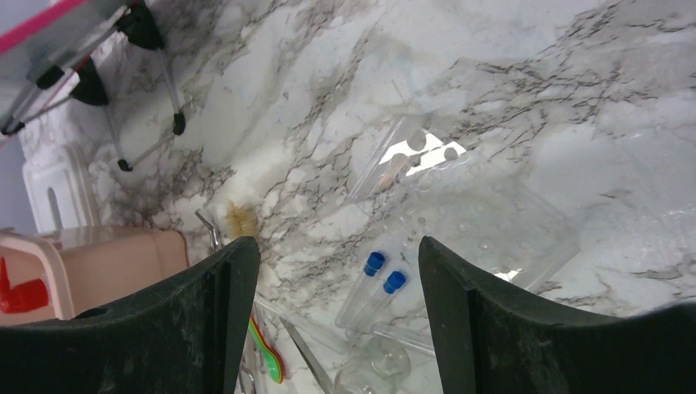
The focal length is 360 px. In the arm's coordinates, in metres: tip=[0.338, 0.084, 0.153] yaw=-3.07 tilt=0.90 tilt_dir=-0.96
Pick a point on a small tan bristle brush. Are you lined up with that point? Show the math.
Small tan bristle brush: at (242, 223)
Where the gripper would land if lowered straight down: (444, 202)
Gap right in the image ≈ -0.198 m
Gap up in the image ≈ -0.033 m
Image right, in the arm's axes = (cos(yaw), sin(yaw)) = (cos(-3.07), sin(-3.07)) = (-0.997, -0.072)
Image up, in the arm's axes = (-sin(yaw), cos(yaw)) = (0.072, -0.997)
Move = gap right × image right + gap up × image up = -0.198 × (-0.997, -0.072) + (-0.033) × (0.072, -0.997) = (0.195, 0.047) m
Target = tip + move = (0.338, 0.084) + (0.195, 0.047) = (0.533, 0.131) m
Distance to move = √(0.195² + 0.047²) = 0.201 m
Lined up (within 0.02 m)? 0.201 ≥ 0.02, so no
